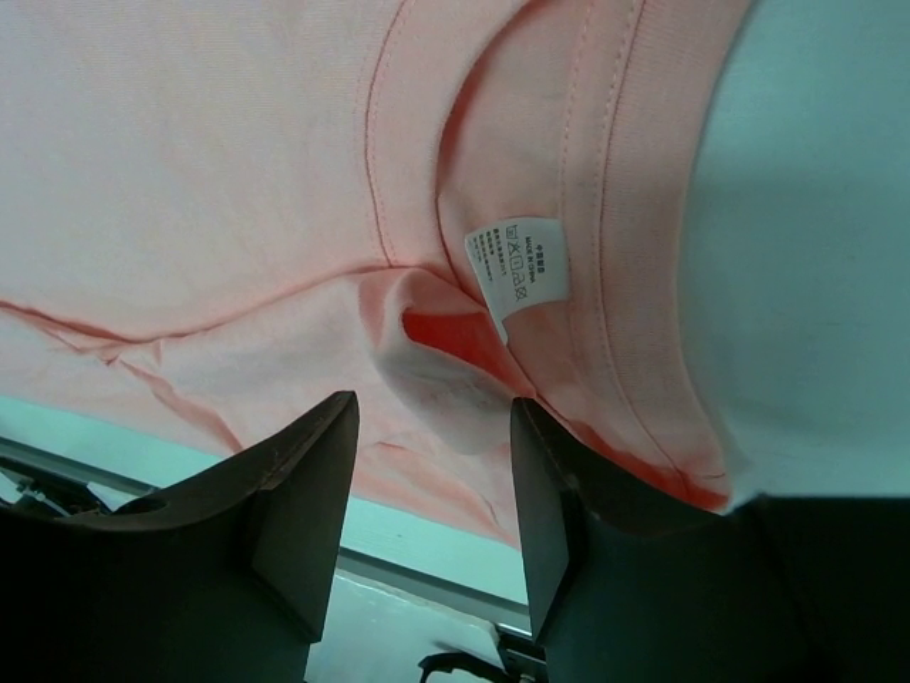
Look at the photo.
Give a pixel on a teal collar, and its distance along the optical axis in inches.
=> There isn't a teal collar in this view.
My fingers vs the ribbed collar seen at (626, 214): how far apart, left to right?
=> Right 2 in.
